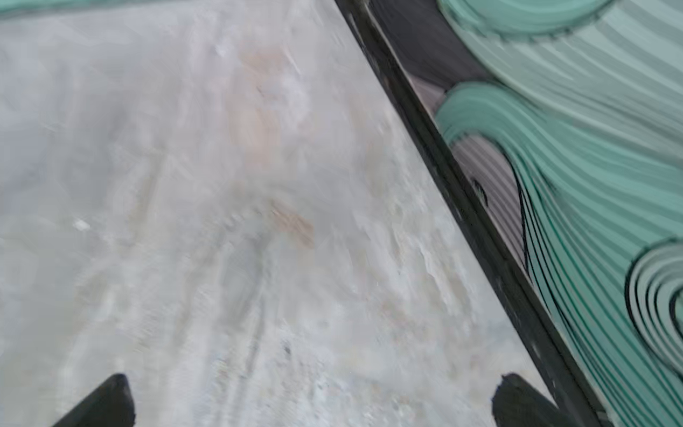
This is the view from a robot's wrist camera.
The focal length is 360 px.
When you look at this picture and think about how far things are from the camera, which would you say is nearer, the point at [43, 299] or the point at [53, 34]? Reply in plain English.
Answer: Should be the point at [43, 299].
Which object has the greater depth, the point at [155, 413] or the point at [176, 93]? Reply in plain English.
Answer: My answer is the point at [176, 93].
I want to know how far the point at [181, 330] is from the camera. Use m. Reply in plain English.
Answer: It's roughly 0.272 meters from the lens.
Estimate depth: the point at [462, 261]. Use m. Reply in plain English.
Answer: The camera is 0.375 meters from the point at [462, 261].
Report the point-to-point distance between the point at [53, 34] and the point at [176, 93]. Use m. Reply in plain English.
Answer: They're about 0.150 meters apart.
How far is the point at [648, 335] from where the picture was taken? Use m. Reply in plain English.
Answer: 0.312 meters, roughly.
